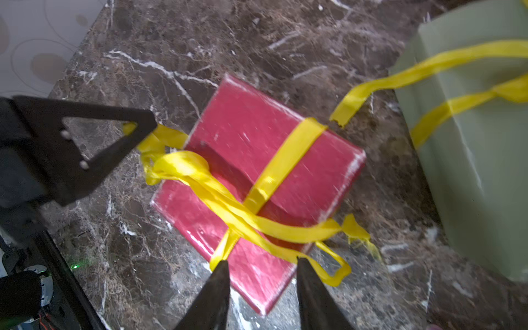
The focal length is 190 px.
Question: Someone facing the camera is told to glance toward the yellow ribbon at pixel (x=184, y=166). With 12 o'clock straight ahead, should they glance nearer 3 o'clock or 9 o'clock?
Answer: 3 o'clock

Question: Splitting the photo down the middle, which half would be wrong to throw away if the yellow ribbon at pixel (x=184, y=166) is needed, right or left?
Answer: left

Question: Suppose the right side of the image were blacked out. Would the part of the olive green box at pixel (x=473, y=155) be hidden?
Answer: yes

